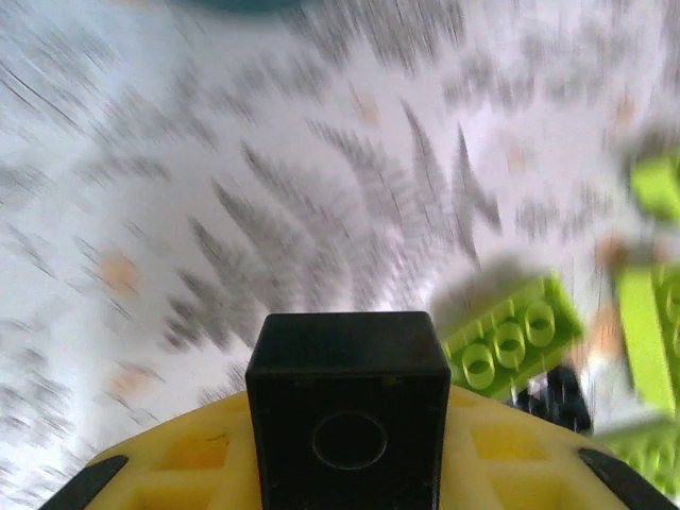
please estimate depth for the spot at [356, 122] 7.1 inches
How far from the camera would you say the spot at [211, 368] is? 6.8 inches
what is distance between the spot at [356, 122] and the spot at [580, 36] 4.7 inches
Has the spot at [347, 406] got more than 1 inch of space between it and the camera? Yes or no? yes
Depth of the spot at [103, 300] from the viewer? 6.5 inches
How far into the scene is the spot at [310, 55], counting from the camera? 7.0 inches
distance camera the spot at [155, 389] 6.6 inches
